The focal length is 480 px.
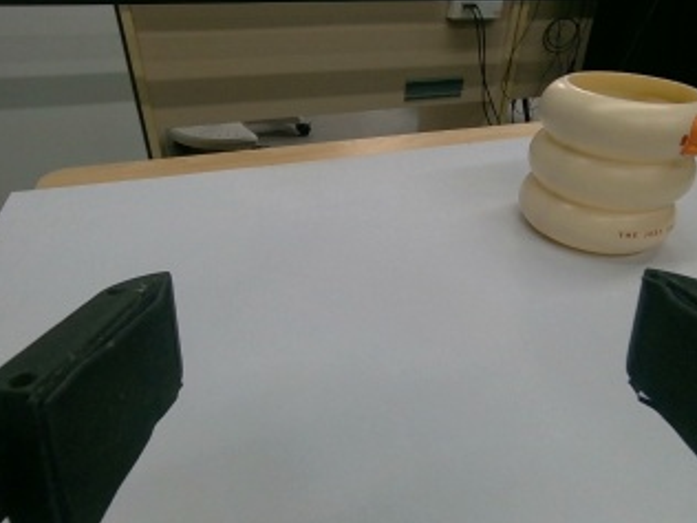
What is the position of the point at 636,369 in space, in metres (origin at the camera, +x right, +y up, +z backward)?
(0.054, -0.020, -0.088)

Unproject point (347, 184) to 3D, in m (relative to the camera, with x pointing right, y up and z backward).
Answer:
(-0.001, 0.064, -0.400)

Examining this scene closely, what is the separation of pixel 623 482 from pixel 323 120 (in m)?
2.221

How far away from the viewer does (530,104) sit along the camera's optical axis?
1.731 m

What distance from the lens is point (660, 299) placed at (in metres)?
0.082

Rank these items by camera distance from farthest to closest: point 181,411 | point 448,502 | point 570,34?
point 570,34 → point 181,411 → point 448,502

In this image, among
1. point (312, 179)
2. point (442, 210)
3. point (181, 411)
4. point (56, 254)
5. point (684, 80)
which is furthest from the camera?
point (684, 80)

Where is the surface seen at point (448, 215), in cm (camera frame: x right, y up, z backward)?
(7.6, 3.5, -36.0)

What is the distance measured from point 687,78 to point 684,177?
4.580ft

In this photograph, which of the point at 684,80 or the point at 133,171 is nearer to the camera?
the point at 133,171

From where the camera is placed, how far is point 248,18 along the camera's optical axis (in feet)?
4.237

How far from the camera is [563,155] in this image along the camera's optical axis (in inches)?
11.69

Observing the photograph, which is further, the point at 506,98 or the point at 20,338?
the point at 506,98

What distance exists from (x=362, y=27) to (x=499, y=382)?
138.5cm

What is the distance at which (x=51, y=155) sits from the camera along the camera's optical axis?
1295 mm

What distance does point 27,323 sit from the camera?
25.0 centimetres

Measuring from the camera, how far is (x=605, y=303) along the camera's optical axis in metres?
0.274

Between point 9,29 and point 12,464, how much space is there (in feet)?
4.665

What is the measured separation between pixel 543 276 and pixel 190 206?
10.01 inches

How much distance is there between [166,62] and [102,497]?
1.429 m

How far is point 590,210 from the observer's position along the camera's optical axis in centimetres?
30.0

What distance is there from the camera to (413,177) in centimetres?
41.4

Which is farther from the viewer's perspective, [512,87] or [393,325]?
[512,87]
